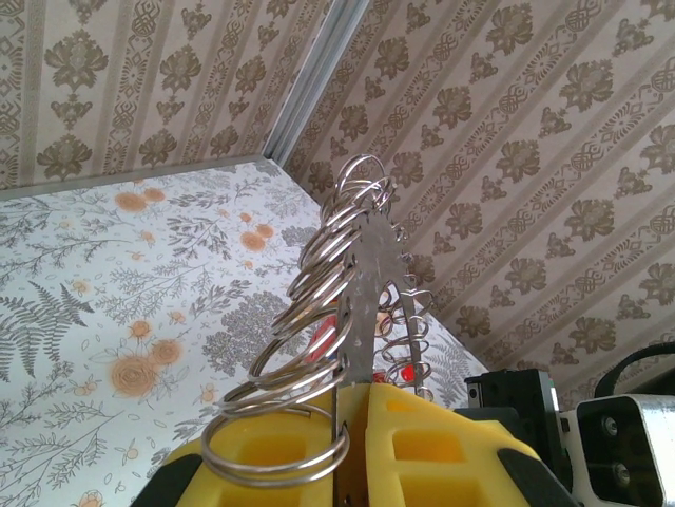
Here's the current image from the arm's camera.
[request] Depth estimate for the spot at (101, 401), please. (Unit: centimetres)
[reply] About 38.5cm from the camera.
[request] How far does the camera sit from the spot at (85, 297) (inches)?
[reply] Looks like 17.7in.
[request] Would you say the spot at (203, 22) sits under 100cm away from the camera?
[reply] yes
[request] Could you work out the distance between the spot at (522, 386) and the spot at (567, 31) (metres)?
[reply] It comes to 0.570m.
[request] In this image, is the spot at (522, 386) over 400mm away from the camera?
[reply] no
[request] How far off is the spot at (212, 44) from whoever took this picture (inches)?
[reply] Approximately 23.4in.
